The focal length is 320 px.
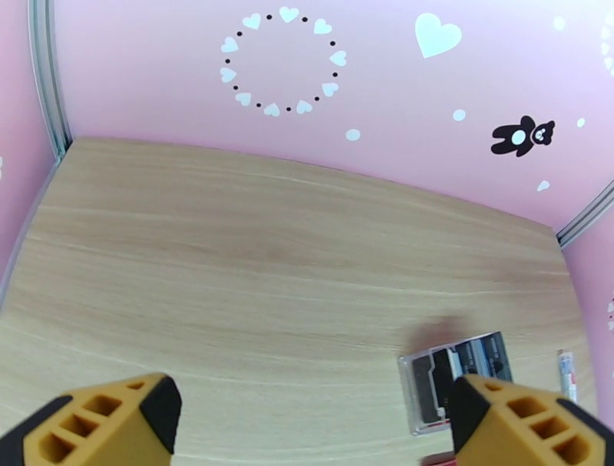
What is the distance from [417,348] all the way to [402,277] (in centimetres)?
10.4

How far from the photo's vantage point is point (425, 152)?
502mm

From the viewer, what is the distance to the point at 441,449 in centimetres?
31.5

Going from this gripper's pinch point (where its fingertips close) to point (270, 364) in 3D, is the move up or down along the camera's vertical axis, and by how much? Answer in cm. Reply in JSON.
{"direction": "down", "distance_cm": 8.7}

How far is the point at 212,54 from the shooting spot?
35.6 centimetres

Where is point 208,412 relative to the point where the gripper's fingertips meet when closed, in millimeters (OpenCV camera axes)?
(-107, 129, 191)

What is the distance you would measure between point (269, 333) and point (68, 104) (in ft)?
1.576

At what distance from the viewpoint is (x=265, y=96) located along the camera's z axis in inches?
16.43

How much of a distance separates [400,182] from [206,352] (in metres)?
0.425

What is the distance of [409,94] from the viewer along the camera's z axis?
414 mm

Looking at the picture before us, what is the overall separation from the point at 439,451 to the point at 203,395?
0.970 ft

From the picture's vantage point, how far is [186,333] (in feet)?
1.054

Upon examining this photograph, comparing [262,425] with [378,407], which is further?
[378,407]

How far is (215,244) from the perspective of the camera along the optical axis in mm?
389

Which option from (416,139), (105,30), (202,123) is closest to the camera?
(105,30)

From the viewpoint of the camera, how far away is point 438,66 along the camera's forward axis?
37.1 cm

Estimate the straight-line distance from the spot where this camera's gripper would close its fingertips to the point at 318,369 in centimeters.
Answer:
26.9

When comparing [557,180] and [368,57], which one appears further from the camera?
[557,180]

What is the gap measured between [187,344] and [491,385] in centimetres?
31.0

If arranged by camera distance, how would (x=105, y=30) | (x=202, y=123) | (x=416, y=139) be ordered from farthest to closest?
(x=416, y=139)
(x=202, y=123)
(x=105, y=30)

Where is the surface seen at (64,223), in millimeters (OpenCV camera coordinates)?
(-334, -21, 334)

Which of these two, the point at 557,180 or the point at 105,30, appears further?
the point at 557,180

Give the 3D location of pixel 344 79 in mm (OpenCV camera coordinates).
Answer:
(46, -217, 397)

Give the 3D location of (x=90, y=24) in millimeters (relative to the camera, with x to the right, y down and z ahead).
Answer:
(-302, -294, 273)

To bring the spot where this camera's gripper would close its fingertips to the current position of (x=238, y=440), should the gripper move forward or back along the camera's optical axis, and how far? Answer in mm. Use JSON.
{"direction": "forward", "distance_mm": 183}

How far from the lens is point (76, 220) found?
344mm

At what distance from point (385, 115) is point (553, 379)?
1.852 ft
